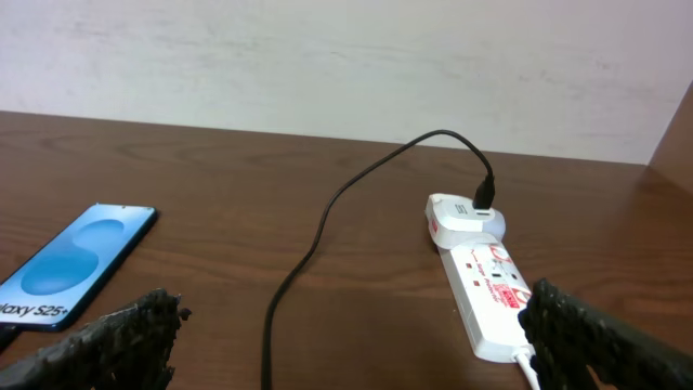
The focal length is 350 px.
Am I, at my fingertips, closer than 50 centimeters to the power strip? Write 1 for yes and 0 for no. 1
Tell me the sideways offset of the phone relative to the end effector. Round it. left: 24 centimeters
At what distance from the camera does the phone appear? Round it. 28 centimeters
